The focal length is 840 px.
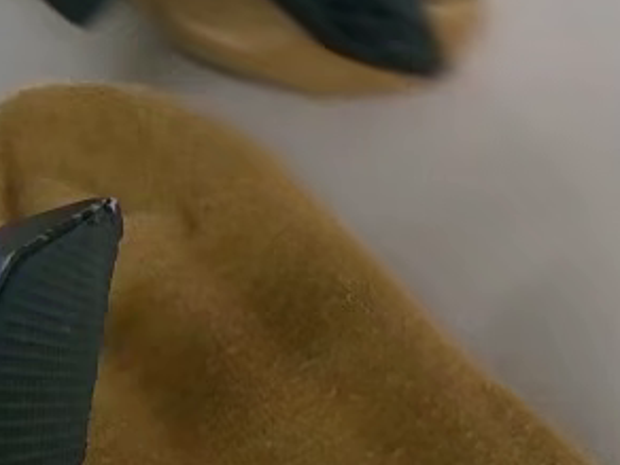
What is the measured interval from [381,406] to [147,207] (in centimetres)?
6.1

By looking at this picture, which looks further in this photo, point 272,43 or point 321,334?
point 272,43

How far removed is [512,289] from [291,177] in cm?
5.2

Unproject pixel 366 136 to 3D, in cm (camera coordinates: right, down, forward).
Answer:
(1.4, -2.3, 20.0)

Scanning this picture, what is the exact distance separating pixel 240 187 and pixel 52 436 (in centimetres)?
9.5

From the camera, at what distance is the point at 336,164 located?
0.19 metres

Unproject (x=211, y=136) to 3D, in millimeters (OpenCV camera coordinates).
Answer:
(-21, -21, 178)

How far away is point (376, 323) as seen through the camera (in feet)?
0.52

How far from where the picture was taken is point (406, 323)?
158 mm

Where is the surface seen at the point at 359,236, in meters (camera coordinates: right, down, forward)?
(0.011, 0.001, 0.182)

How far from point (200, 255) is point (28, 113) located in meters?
0.05

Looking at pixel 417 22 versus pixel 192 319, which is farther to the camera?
pixel 417 22

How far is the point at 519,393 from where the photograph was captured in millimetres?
163

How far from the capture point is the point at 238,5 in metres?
0.21

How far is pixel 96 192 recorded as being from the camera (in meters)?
0.17

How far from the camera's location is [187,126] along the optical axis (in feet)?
0.59

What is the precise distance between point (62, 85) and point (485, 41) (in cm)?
11.3

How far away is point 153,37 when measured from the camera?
21.0 cm

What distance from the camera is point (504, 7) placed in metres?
0.23
